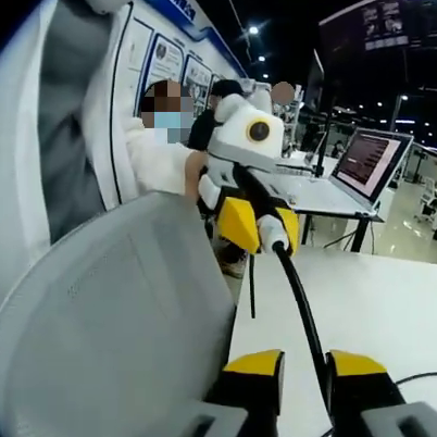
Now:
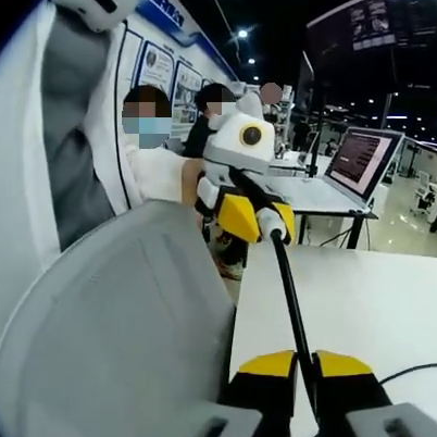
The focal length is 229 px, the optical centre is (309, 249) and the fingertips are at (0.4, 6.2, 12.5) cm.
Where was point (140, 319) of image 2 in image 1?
[136, 314]
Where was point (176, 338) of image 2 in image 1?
[172, 335]
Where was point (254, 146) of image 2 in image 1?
[261, 142]
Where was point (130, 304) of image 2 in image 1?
[126, 298]
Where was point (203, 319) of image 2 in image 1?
[203, 317]
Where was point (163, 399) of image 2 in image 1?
[156, 398]
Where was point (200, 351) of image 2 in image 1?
[198, 350]
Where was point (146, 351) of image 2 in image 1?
[140, 348]
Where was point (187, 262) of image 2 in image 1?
[188, 257]
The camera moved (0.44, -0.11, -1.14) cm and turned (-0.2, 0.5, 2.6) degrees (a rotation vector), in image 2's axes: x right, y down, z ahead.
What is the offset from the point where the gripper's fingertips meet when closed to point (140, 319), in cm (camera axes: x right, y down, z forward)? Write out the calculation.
In image 1: (136, 314)
Lens distortion: too large to triangulate
Depth by eye: about 20.0 cm
Right of the camera: about -19.2 cm
Down from the camera: about 7.9 cm
Offset = (right, down, depth) - fingertips = (-19.2, 7.9, 20.0) - (0.4, 6.2, 12.5) = (-19.6, 1.7, 7.5) cm
Between the fingers? no
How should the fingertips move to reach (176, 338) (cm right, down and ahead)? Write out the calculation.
In image 1: (172, 335)
Lens distortion: too large to triangulate
Depth by eye: about 24.9 cm
Right of the camera: about -17.5 cm
Down from the camera: about 11.8 cm
Offset = (right, down, depth) - fingertips = (-17.5, 11.8, 24.9) - (0.4, 6.2, 12.5) = (-17.9, 5.6, 12.4) cm
Between the fingers? no
